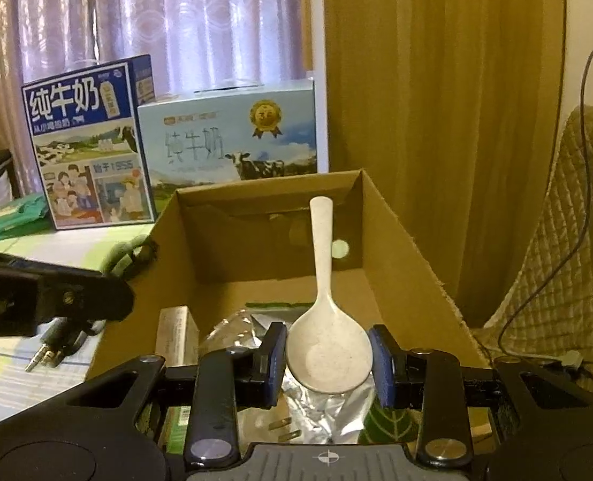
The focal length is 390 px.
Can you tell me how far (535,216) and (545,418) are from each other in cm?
91.5

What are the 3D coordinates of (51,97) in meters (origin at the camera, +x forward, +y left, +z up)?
(0.544, 0.409, 0.233)

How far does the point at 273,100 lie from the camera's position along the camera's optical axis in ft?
1.82

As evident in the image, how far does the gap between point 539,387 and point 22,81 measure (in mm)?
1923

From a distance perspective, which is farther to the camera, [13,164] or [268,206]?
[13,164]

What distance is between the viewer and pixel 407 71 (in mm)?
663

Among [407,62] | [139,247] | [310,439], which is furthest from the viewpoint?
[407,62]

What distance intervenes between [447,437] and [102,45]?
1700 millimetres

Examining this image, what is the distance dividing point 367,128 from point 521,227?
0.44 m

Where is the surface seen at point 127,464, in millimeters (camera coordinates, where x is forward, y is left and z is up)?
(51, 27, -34)

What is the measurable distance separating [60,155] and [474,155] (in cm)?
78.2

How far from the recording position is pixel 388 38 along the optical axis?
0.64 meters

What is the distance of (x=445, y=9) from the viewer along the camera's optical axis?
0.60 metres

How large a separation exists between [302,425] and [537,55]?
793mm

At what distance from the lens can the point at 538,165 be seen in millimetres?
753

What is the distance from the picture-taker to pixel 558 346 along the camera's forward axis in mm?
625

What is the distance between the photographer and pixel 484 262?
0.88 meters

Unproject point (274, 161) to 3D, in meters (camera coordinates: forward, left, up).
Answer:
(0.597, 0.033, 0.118)

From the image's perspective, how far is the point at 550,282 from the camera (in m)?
0.66

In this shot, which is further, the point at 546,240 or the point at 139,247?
the point at 546,240

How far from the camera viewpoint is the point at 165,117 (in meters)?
0.57

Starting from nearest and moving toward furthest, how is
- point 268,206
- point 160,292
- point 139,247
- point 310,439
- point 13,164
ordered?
point 139,247 < point 310,439 < point 160,292 < point 268,206 < point 13,164
